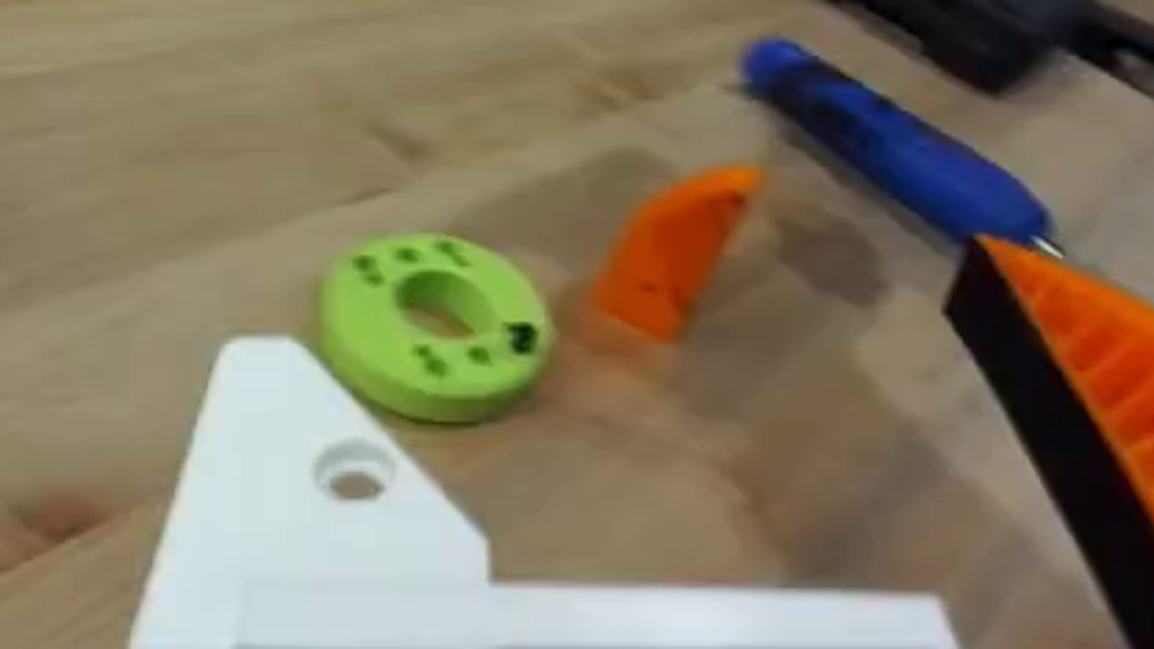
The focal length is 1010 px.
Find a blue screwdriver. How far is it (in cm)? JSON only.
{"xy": [944, 181], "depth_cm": 56.3}
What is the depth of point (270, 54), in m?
0.536
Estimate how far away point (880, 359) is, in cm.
47.4
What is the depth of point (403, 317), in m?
0.377
